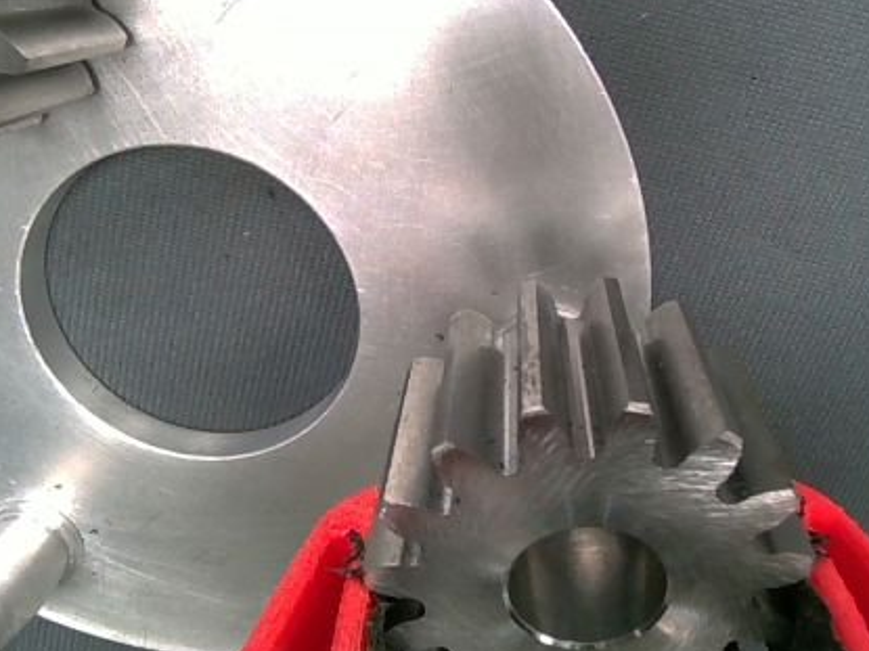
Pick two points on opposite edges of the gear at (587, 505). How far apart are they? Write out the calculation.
Real size ≈ 3.9 cm
Endpoints: (384, 594), (764, 428)
Size in pixels = √((764 − 384)² + (594 − 428)²) = 415 px
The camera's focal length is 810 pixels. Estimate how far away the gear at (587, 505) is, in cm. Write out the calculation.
Depth = focal length × real size / size in pixels = 810 × 3.9 / 415 = 7.6 cm
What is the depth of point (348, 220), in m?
0.113
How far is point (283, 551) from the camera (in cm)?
13.5
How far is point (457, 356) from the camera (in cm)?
8.3
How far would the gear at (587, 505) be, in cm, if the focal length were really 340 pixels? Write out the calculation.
Depth = focal length × real size / size in pixels = 340 × 3.9 / 415 = 3.2 cm
